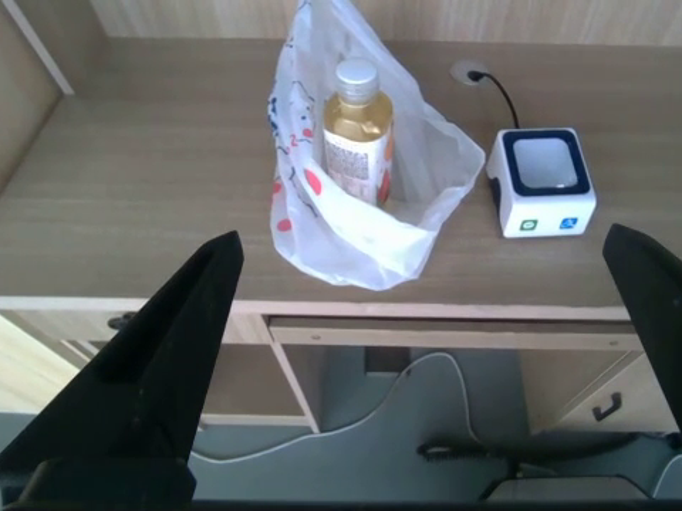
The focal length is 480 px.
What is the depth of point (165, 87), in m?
0.61
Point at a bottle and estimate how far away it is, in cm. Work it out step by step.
Pixel: (357, 108)
Edges: (324, 132), (391, 132)
Span in the image = 391 - 324 = 67 px
True span: about 5.6 cm
Distance from the camera = focal length * true span / span in the image = 480 * 5.6 / 67 = 40.1 cm
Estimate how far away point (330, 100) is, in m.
0.39
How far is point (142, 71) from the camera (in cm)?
62.9
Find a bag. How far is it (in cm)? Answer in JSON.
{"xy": [357, 243], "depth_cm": 40.5}
